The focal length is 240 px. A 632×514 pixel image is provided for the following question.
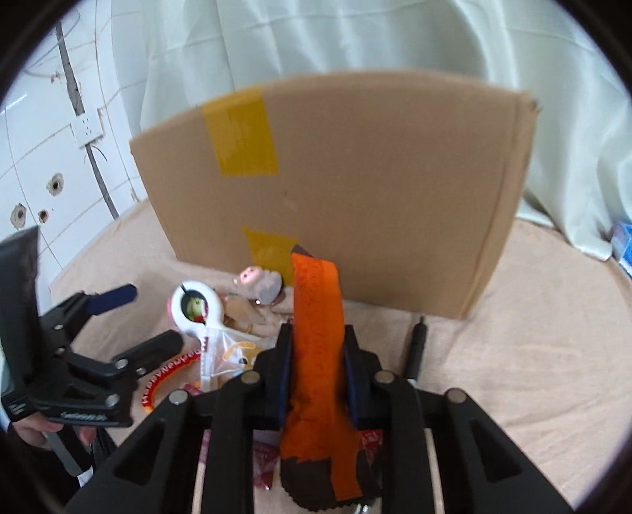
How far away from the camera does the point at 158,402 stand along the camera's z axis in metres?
0.142

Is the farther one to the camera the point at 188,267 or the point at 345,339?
the point at 188,267

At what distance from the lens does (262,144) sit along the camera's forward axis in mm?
128

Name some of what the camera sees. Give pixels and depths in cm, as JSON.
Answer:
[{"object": "orange packet", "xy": [316, 336], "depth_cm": 10.1}, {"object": "black pen", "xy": [416, 348], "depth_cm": 14.3}]

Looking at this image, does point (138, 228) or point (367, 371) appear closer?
point (367, 371)

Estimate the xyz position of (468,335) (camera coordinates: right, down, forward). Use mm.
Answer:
(115, 51, 154)

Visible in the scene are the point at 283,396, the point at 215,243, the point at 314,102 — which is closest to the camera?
the point at 283,396

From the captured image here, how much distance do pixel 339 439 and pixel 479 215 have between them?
0.124 m

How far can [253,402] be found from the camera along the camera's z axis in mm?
67

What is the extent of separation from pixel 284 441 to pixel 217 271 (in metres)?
0.212

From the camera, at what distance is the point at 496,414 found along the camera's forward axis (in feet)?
0.344

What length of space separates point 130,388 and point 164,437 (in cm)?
7.9

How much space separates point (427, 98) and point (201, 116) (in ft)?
0.452

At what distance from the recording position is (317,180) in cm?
13.2

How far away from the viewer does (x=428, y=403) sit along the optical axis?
6.6 cm

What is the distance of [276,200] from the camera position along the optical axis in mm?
155

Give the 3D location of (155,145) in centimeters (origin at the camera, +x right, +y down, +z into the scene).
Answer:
(-14.3, -10.9, 15.8)

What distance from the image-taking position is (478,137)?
0.080 metres
